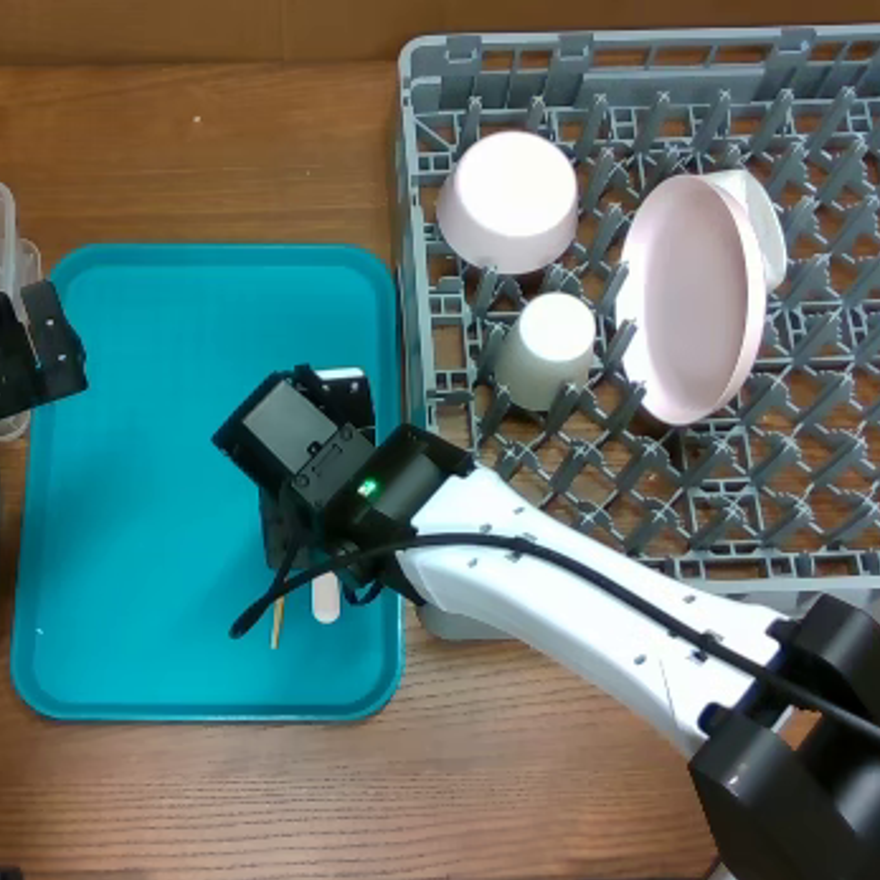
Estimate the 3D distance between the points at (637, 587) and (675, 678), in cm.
4.7
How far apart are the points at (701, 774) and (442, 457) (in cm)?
20.6
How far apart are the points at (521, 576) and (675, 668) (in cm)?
8.3
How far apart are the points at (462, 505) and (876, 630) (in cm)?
18.8
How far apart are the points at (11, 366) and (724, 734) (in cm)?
41.3
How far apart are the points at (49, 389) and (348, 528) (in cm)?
20.0
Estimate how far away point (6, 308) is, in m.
0.64
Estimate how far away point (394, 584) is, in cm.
60.1
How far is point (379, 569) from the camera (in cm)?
60.0
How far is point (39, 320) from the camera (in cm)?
66.0
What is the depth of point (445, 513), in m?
0.56
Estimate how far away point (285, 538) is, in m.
0.76
